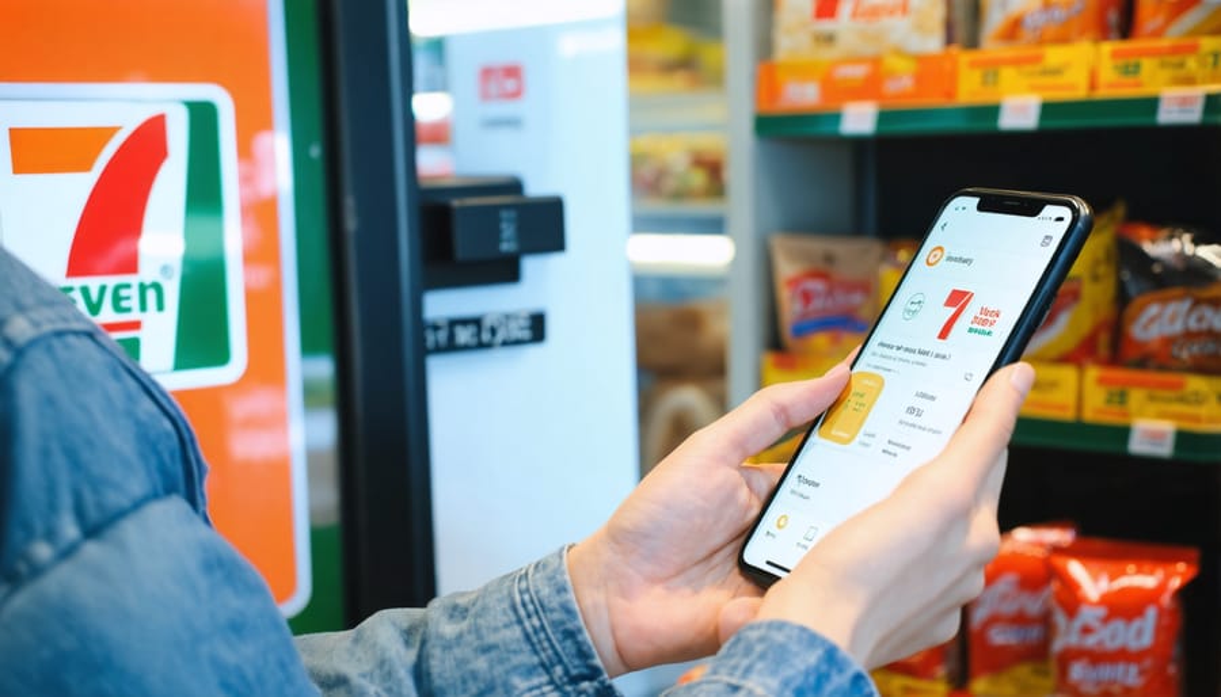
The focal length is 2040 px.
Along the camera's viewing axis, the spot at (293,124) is 0.774 metres out.
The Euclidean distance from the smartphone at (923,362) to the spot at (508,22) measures 0.361 metres.
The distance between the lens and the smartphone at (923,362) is 0.619 metres.
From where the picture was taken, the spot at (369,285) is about 0.796 metres away.
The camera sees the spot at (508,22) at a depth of 0.915 metres.
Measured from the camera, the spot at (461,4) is 0.921 metres away.
